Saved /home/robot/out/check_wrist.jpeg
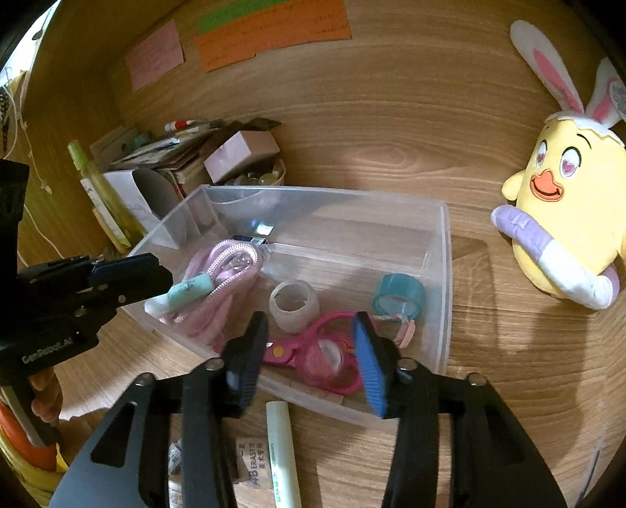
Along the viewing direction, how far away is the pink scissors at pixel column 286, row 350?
16.9 cm or so.

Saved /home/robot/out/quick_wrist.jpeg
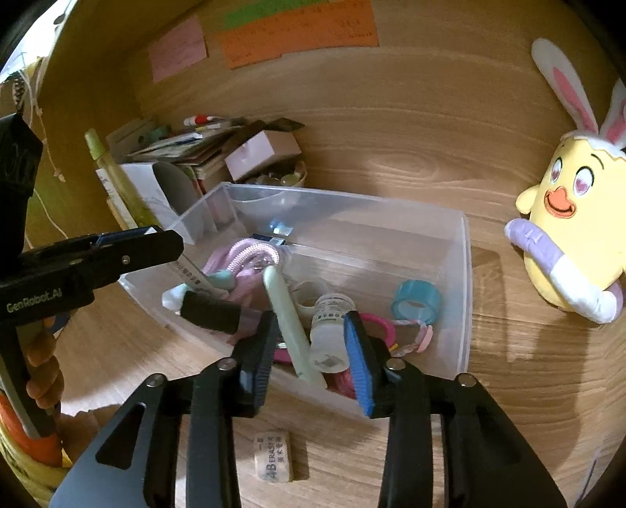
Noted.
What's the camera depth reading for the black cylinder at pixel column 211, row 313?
16.2 cm.

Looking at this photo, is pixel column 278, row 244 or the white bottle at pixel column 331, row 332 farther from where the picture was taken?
Pixel column 278, row 244 is more distant.

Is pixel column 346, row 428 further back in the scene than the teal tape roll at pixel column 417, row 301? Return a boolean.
False

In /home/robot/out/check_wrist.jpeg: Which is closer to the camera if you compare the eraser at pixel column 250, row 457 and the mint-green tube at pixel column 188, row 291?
That would be the eraser.

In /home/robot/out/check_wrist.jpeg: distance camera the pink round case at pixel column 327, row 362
15.4 cm.

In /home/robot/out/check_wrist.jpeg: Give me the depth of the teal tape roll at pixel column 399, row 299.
It's roughly 16.5 cm from the lens.

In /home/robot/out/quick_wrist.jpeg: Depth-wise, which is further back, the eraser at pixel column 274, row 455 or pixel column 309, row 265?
Farther: pixel column 309, row 265

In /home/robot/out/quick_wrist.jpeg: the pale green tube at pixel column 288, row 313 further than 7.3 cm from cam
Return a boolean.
True

